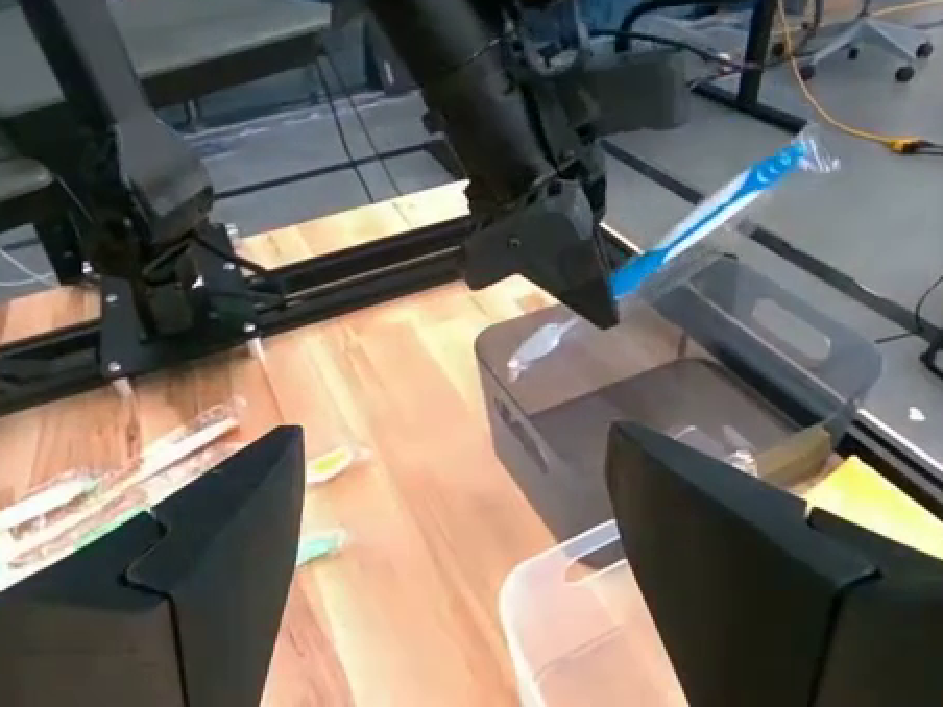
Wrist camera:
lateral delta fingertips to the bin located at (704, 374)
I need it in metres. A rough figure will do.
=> right: 0.20
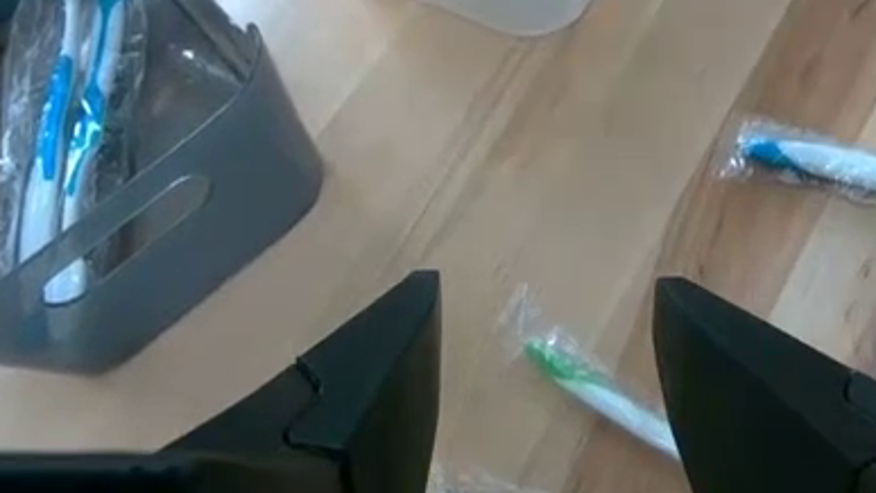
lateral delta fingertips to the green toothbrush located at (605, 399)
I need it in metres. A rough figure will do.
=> right: 0.03
